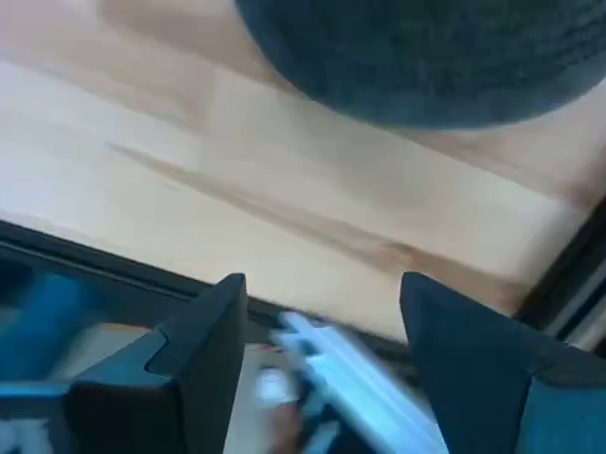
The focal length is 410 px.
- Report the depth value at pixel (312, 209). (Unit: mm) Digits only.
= 182
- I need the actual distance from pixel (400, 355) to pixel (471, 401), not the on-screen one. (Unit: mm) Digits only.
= 158
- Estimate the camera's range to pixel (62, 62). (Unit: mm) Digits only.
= 147
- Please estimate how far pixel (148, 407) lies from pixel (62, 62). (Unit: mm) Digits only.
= 146
